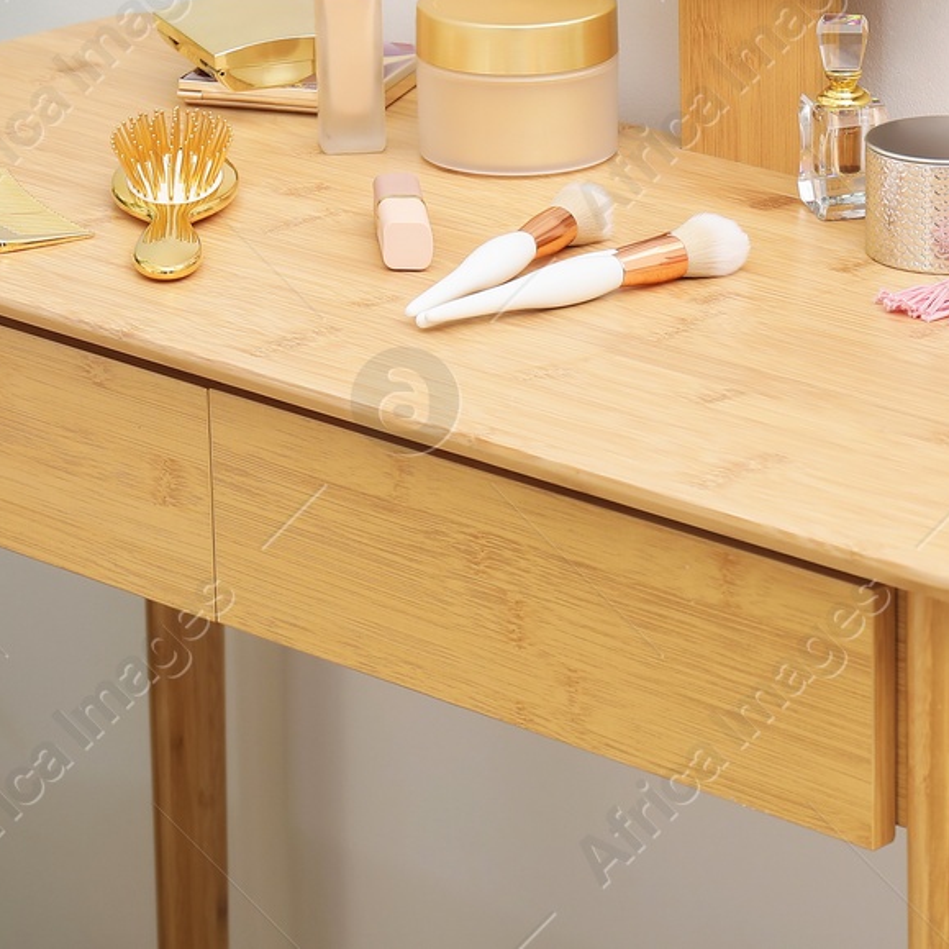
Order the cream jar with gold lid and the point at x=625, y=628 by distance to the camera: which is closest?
point at x=625, y=628
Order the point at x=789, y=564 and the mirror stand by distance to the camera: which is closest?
point at x=789, y=564
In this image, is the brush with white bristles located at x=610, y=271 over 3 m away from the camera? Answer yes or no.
No
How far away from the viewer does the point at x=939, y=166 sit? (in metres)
1.62
